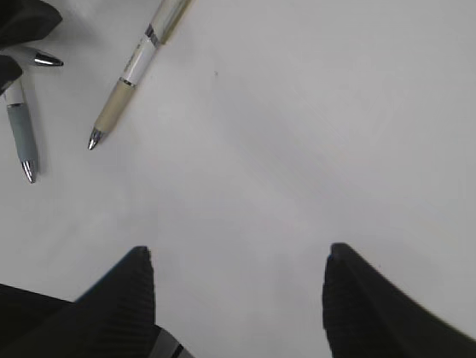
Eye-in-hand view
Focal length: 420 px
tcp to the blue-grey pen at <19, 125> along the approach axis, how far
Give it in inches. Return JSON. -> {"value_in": 7.2}
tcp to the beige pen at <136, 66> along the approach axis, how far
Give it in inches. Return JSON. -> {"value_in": 7.6}
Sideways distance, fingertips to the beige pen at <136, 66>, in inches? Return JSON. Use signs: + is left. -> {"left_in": 2.5}
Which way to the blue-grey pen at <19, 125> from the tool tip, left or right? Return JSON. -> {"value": "left"}
